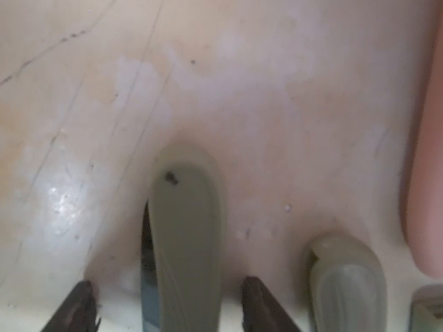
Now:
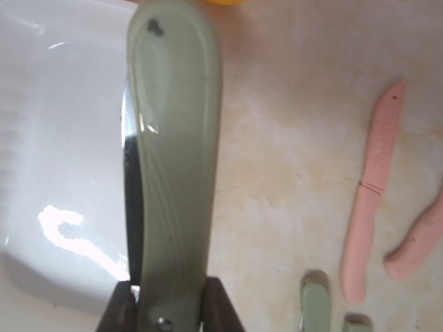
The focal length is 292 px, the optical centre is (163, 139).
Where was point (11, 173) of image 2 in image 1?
out of view
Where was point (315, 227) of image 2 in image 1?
[337, 103]
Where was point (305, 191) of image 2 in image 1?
out of view
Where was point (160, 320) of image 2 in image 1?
moved
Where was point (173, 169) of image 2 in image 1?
moved
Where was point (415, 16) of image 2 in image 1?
out of view
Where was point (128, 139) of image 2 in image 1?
moved
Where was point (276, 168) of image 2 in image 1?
out of view
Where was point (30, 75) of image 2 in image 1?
out of view
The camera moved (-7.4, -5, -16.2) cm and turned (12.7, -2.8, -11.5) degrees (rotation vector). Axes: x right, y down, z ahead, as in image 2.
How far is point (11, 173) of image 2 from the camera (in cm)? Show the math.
Same point in image 1: out of view, so can't triangulate
Depth by eye ≈ 25.0 cm
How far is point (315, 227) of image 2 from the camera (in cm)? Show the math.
Same point in image 1: (337, 103)
Lens distortion: small, but non-square pixels can throw off triangulation
Depth by eye ≈ 24.3 cm
